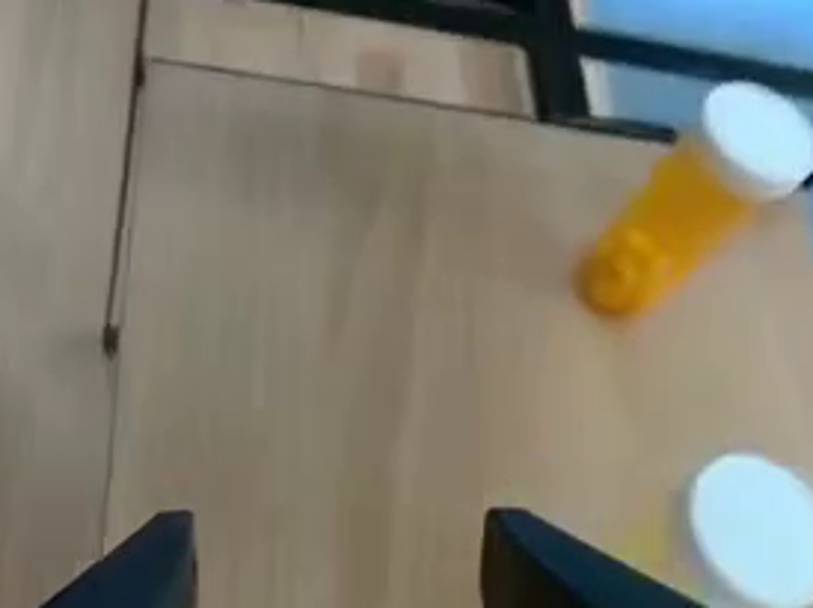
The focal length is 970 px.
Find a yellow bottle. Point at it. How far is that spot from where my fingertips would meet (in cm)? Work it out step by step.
Where the fingertips would meet: at (359, 549), depth ≈ 10.9 cm
Yellow bottle: at (743, 158), depth ≈ 19.9 cm
Forward = object depth - fingertip depth = 19.9 - 10.9 = 9.0 cm
Right of the fingertips ≈ 8.9 cm
Down from the fingertips ≈ -6.6 cm
Straight-line distance = sqrt(forward^2 + right^2 + down^2) = sqrt(9.0^2 + 8.9^2 + (-6.6)^2) = 14.3 cm
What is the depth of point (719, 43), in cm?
196.8
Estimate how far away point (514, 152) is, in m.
0.27
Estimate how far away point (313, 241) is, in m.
0.24
